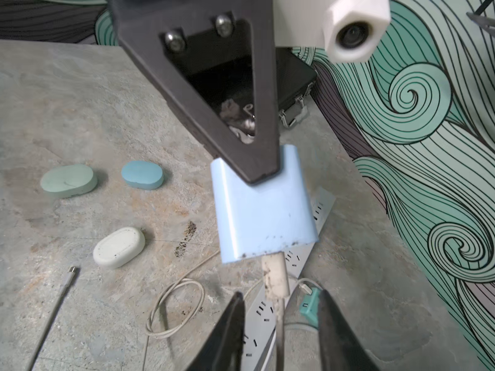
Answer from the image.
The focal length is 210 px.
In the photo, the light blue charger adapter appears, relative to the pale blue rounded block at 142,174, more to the right.
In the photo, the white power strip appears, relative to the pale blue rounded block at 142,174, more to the right.
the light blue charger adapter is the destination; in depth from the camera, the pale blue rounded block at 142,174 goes closer
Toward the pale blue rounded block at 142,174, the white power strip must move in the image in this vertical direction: up.
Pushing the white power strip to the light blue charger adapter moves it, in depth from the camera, closer
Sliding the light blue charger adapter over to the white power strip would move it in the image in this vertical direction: down.
